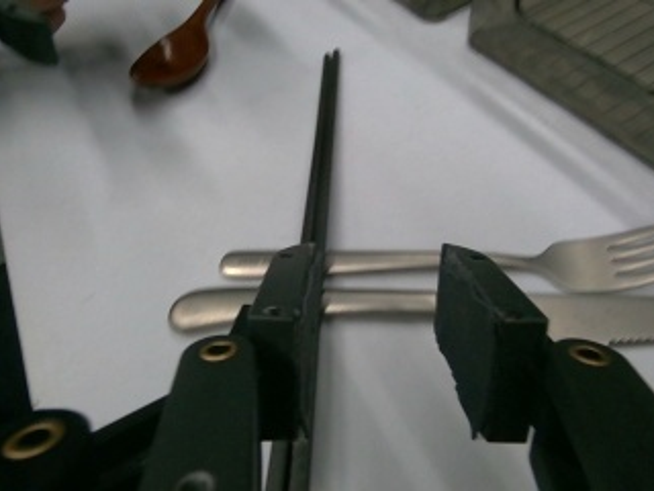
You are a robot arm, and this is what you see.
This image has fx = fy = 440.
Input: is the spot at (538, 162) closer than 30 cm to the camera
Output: yes
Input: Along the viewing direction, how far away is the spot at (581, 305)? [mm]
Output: Estimated at 158 mm.
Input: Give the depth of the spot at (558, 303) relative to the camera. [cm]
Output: About 16.0 cm.
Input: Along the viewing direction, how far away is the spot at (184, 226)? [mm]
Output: Roughly 209 mm from the viewpoint.
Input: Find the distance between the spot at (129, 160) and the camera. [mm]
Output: The depth is 239 mm.
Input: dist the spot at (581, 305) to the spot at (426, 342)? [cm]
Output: Roughly 5.7 cm in a straight line.
